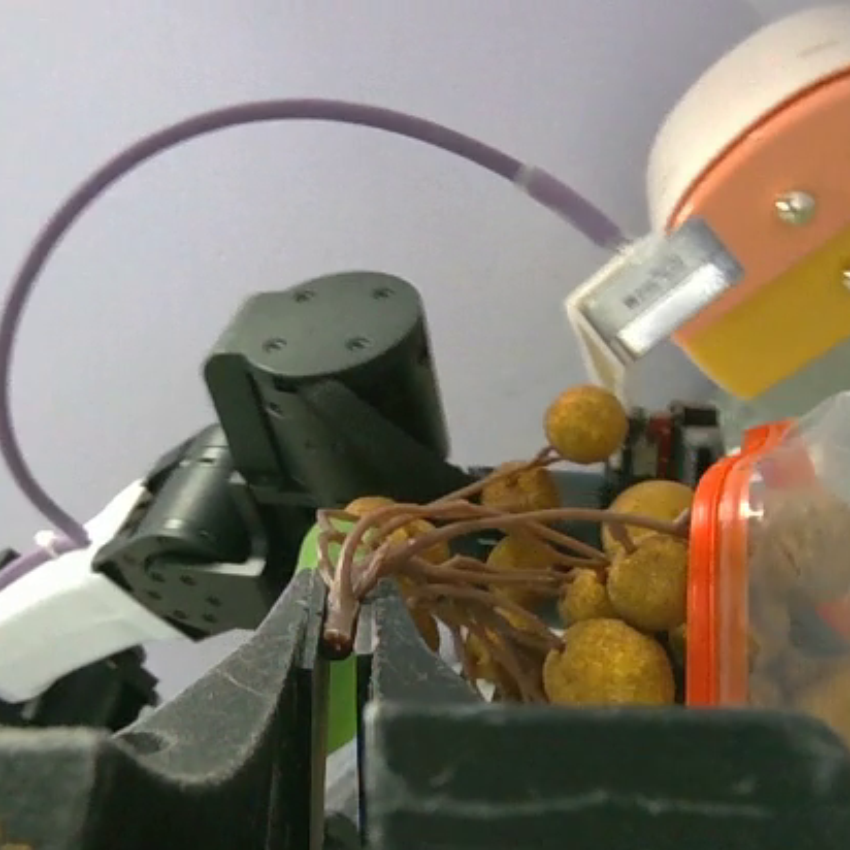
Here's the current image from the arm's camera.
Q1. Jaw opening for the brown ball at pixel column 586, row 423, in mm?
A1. 24 mm

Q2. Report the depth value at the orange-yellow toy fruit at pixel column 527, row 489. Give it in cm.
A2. 26.4 cm

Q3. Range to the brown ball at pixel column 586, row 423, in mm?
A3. 235 mm

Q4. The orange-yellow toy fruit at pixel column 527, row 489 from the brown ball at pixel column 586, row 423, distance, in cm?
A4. 3.7 cm

